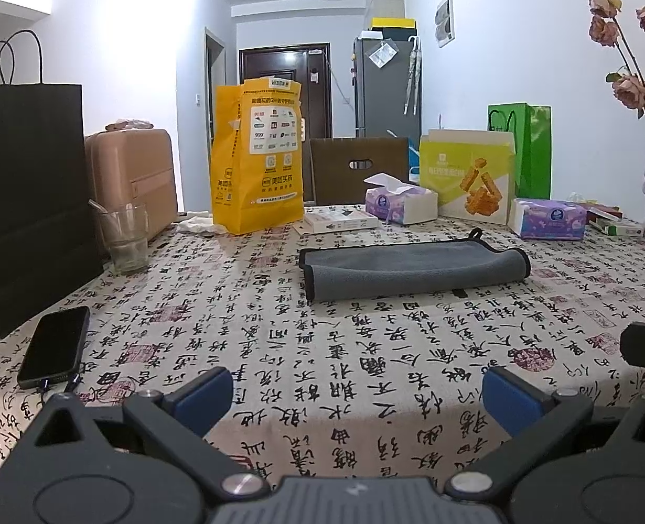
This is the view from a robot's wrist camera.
**Tell me the distance from the viewpoint to the spot at pixel (383, 128).
A) 9.10 metres B) 2.00 metres C) 5.49 metres D) 3.32 metres**
D) 3.32 metres

**Guess how far the spot at pixel (627, 159) is from the lens.
A) 0.47 metres B) 0.83 metres**
B) 0.83 metres

**Give me the range from the camera to the spot at pixel (206, 179).
A) 3.68 metres B) 2.53 metres**
A) 3.68 metres

**Tell me whether the spot at pixel (557, 273) is closer to the camera than the spot at pixel (515, 71).
A) No B) Yes**
B) Yes

**Please estimate how far the spot at pixel (383, 128) lies from the spot at pixel (515, 71).
A) 1.02 metres B) 1.93 metres**
B) 1.93 metres

**Does the gap between the lens and the spot at pixel (328, 149) exceed 0.8 metres?
A) No B) Yes**
B) Yes

**Estimate the distance from the camera to the spot at pixel (476, 121).
A) 2.02 metres B) 1.30 metres**
A) 2.02 metres

**How far is the spot at pixel (627, 159) from the spot at pixel (557, 273)?
A) 0.70 metres B) 1.53 metres C) 3.35 metres D) 0.32 metres**
A) 0.70 metres

